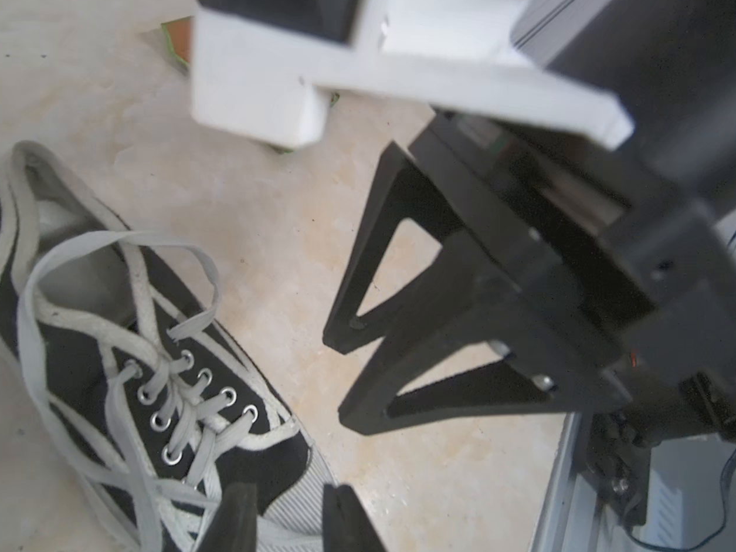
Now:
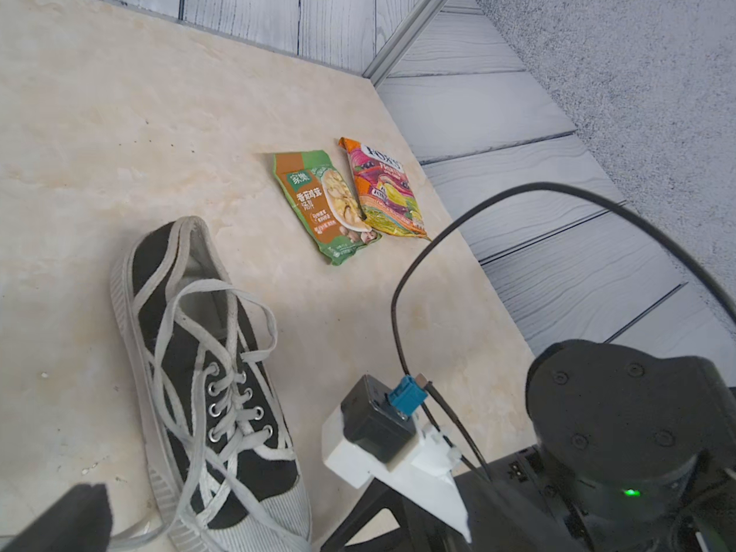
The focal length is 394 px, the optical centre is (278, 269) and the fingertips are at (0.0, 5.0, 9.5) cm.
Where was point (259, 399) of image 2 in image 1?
[224, 377]
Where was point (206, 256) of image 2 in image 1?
[74, 200]
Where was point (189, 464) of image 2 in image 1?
[137, 517]
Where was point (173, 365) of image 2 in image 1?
[67, 386]
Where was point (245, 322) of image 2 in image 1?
[167, 279]
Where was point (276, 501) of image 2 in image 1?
[289, 499]
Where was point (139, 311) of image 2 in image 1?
out of view
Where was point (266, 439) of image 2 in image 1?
[251, 425]
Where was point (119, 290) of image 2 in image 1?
out of view
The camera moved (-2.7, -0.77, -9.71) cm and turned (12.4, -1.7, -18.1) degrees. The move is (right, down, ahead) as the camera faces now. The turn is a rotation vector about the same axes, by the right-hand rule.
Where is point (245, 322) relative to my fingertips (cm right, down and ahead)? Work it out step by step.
In image 1: (167, 279)
Lens distortion: small
Without the rotation = (167, 279) rotated by (-12.4, 1.7, 18.1) degrees = (166, 330)
Disparity in x = 166 - 245 = -79 px
Pixels from centre = 166 - 278 = -112 px
Depth = (focal length * move right - pixels from centre * move ahead) / disparity = (394 * (-2.7) - (-112) * (-9.71)) / (-79) = (-1063.8 - 1087.52) / (-79) = -2151.32 / (-79) = 27.2 cm
Right of the camera: about -2.3 cm
Down from the camera: about 3.4 cm
Offset = (right, down, depth) - fingertips = (-2.3, 3.4, 27.2) - (0.0, 5.0, 9.5) = (-2.3, -1.6, 17.7) cm
Would closing now pinch that exact spot? no
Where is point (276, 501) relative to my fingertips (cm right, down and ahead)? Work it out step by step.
In image 1: (289, 499)
Lens distortion: small
Without the rotation = (289, 499) rotated by (-12.4, 1.7, 18.1) degrees = (204, 622)
Disparity in y = 622 - 501 = 121 px
Pixels from centre = 622 - 269 = 353 px
Depth = (focal length * move down - pixels from centre * move ahead) / disparity = (394 * (-0.77) - 353 * (-9.71)) / 121 = (-303.38 - (-3427.63)) / 121 = 3124.25 / 121 = 25.8 cm
Right of the camera: about -0.2 cm
Down from the camera: about 14.1 cm
Offset = (right, down, depth) - fingertips = (-0.2, 14.1, 25.8) - (0.0, 5.0, 9.5) = (-0.2, 9.1, 16.3) cm
Would closing now pinch that exact spot? no
